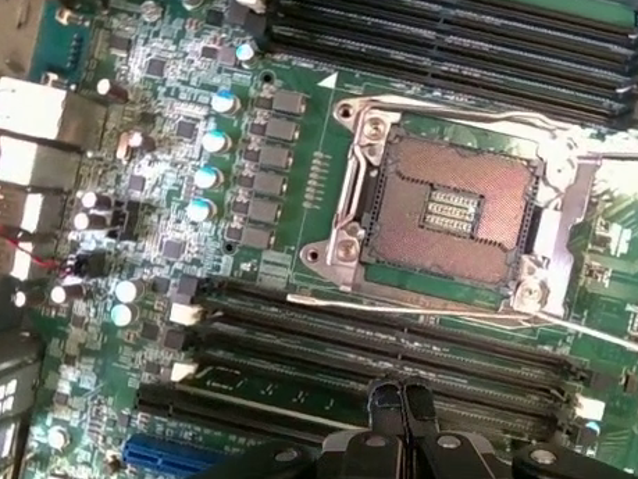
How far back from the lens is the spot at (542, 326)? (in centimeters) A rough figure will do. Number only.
20
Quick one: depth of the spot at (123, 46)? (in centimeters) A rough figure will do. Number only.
22
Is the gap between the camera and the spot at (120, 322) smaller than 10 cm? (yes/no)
no
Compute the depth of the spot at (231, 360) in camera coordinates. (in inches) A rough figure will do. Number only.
8
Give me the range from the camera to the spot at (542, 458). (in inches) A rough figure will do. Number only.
4
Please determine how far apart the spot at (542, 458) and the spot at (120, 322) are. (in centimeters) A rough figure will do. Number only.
16
